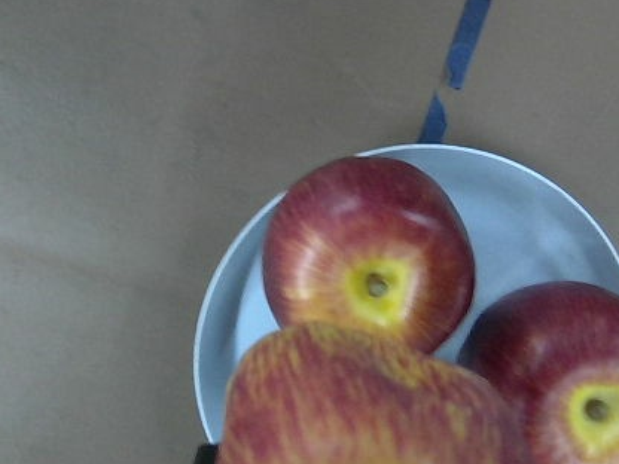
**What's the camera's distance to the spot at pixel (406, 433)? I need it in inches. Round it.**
5 inches

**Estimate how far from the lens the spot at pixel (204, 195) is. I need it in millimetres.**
295 millimetres

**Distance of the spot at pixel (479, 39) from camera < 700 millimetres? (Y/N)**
Y

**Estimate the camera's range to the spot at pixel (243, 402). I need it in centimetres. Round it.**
13 centimetres

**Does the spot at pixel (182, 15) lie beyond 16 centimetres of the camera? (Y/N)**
Y

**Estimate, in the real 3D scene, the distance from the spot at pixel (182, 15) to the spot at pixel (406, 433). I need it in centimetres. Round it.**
22 centimetres

